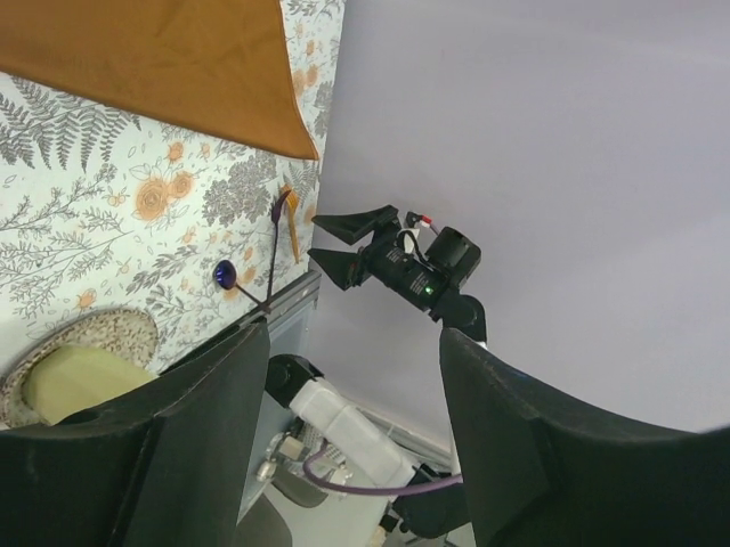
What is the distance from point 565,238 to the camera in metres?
0.695

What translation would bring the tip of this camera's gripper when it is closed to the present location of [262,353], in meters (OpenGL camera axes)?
(-0.028, -0.006, 0.008)

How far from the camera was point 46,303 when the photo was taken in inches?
15.40

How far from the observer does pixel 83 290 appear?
423 millimetres

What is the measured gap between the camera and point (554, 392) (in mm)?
88

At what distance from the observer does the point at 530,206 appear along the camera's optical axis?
701 mm

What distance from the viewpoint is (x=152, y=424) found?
6.7 cm

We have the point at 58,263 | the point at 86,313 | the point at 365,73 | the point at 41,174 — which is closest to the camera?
the point at 41,174

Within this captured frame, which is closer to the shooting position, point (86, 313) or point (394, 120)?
point (86, 313)

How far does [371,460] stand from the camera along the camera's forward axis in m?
0.594

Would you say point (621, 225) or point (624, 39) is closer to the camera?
point (624, 39)

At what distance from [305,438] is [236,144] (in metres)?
0.766

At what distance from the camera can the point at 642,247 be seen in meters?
0.653

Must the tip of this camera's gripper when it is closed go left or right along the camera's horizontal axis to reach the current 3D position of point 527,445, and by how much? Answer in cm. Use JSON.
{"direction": "right", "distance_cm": 2.9}

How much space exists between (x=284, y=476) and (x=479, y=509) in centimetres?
130.3

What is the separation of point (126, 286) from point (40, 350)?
0.343ft

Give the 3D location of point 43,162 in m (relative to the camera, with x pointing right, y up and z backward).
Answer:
(-0.245, 0.091, -0.347)

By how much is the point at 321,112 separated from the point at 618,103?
1.413ft

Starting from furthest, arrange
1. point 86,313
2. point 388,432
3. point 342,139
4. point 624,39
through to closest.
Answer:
point 388,432
point 342,139
point 624,39
point 86,313

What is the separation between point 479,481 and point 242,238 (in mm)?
578

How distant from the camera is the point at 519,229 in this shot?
2.362 ft

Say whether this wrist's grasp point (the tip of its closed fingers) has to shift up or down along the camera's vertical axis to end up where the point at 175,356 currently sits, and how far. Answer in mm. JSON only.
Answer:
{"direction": "down", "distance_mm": 86}

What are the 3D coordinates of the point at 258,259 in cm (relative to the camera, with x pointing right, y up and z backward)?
(-15.2, 2.9, -69.5)

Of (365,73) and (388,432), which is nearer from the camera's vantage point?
(365,73)

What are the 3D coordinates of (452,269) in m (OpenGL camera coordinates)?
(0.133, 0.011, -0.619)

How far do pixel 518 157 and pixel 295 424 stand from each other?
0.803 m

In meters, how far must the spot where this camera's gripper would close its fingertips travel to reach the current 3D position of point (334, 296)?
0.799
